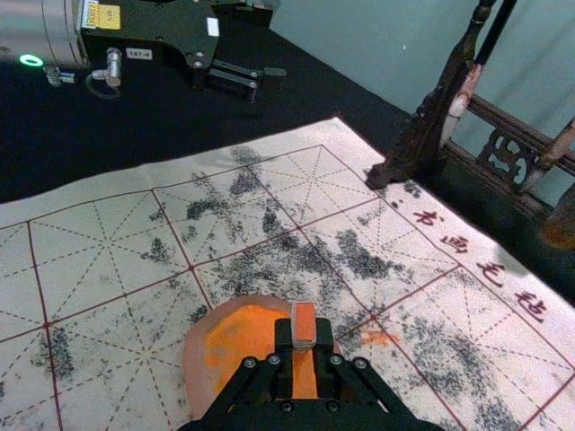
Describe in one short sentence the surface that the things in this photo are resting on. A pale felt mat with red grid lines and dark ink smudges lies over a black surface.
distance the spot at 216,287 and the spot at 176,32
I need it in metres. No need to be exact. roughly 0.19 m
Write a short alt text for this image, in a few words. Robot gripper above an ink-stained calligraphy mat
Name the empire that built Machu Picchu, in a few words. The Inca Empire
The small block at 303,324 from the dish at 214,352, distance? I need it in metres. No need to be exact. roughly 0.09 m
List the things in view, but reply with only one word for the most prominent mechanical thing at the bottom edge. Gripper
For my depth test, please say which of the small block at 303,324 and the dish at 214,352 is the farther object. the dish
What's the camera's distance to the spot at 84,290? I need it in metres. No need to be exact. roughly 0.25 m
